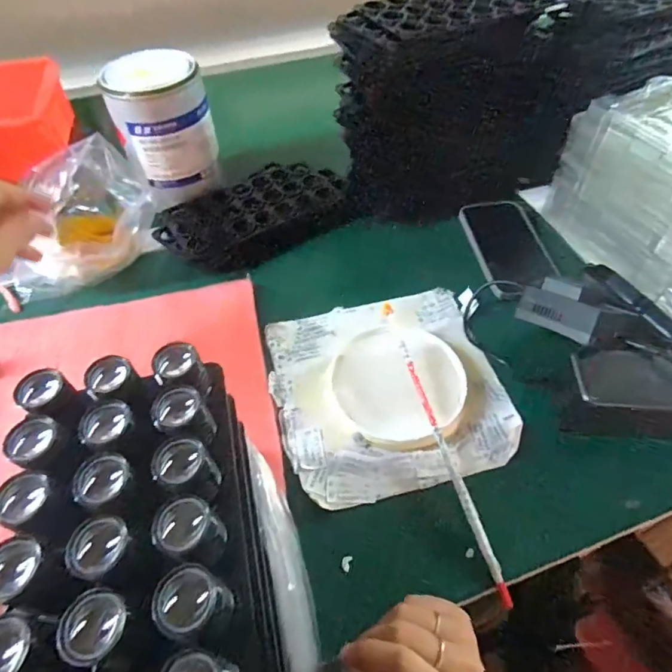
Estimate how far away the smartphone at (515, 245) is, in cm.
53.1
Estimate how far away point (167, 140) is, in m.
0.48
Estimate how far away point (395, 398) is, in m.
0.41
